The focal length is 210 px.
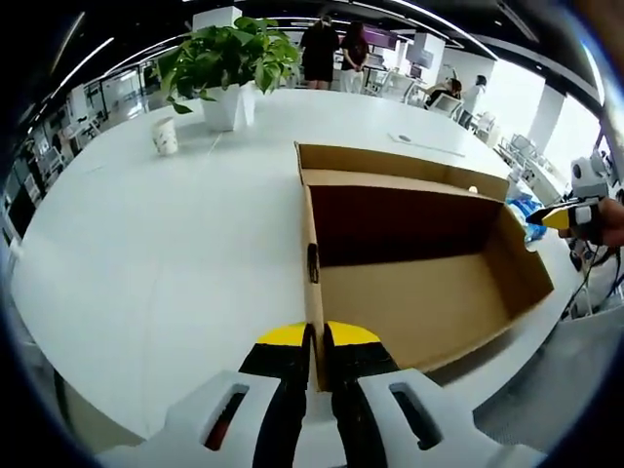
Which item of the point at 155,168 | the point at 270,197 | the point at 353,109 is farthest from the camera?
the point at 353,109

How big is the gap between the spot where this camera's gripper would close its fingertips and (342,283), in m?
0.081

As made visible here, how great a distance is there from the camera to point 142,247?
0.687 ft

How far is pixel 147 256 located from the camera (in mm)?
202

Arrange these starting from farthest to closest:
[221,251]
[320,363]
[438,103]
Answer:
[438,103]
[221,251]
[320,363]

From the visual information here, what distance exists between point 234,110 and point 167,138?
17.5cm

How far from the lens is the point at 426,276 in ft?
0.699

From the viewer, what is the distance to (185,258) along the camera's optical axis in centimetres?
21.0

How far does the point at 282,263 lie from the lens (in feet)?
0.732

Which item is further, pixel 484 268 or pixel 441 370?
pixel 484 268

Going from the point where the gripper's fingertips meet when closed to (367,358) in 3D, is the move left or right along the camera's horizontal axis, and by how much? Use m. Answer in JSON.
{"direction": "right", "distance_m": 0.023}

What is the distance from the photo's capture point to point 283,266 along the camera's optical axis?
22.1 centimetres

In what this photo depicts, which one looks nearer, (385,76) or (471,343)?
(471,343)

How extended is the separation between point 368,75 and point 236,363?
3.797m

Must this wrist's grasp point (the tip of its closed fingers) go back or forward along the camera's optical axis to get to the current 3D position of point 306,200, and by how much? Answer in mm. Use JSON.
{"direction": "forward", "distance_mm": 32}

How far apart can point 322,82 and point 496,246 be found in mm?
2836

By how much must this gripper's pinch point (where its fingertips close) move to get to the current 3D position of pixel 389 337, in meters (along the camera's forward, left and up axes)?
(0.041, -0.067, -0.047)

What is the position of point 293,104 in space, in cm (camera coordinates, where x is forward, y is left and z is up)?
(62.4, 9.1, 45.1)

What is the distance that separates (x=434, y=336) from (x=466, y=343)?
0.160 ft

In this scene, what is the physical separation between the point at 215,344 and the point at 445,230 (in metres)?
0.285

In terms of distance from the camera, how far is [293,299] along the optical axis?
19.7cm

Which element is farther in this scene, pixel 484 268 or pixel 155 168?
pixel 155 168

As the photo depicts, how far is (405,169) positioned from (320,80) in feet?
8.708

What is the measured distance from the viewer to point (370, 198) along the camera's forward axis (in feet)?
0.586

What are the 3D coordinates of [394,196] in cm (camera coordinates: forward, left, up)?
(17.9, -6.9, 3.3)

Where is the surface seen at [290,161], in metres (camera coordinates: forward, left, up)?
(0.359, 0.054, 0.130)

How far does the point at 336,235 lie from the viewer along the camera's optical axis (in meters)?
0.207
